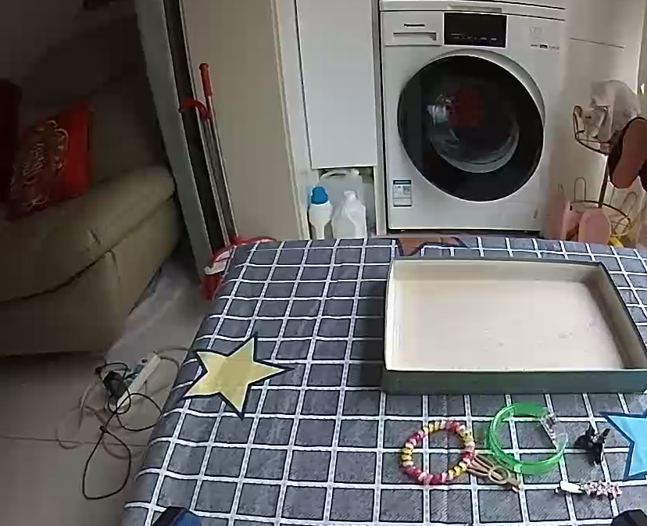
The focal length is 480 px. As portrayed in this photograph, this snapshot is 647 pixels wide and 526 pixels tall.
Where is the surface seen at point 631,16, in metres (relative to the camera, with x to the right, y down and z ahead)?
(0.985, -0.935, 1.276)

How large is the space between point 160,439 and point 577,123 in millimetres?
1566

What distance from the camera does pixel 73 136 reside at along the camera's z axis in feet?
5.07

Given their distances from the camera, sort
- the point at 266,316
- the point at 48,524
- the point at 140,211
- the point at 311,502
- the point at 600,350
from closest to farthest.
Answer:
the point at 311,502
the point at 600,350
the point at 266,316
the point at 48,524
the point at 140,211

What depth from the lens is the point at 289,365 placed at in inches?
21.19

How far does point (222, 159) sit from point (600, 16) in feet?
4.39

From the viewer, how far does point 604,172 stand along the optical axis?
1563 millimetres

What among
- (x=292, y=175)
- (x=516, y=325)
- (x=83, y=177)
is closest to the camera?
(x=516, y=325)

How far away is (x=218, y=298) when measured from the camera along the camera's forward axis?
0.67 metres

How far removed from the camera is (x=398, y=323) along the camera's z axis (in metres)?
0.57

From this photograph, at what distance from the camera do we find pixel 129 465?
1.12 meters

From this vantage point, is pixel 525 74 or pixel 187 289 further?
pixel 187 289

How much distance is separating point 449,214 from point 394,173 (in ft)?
0.85

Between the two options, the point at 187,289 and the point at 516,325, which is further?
the point at 187,289

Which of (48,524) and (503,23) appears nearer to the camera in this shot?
(48,524)

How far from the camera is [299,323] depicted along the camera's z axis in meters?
0.60

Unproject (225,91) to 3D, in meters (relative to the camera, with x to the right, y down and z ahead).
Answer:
(-0.286, -0.492, 1.298)

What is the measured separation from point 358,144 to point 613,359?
1.35m

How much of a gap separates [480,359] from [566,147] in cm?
134.8

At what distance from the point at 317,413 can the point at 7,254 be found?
122.1 cm

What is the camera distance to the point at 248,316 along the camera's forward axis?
0.63m

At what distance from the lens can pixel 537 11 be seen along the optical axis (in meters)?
1.30

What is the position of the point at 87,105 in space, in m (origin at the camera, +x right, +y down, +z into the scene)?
(-0.884, -0.625, 1.588)
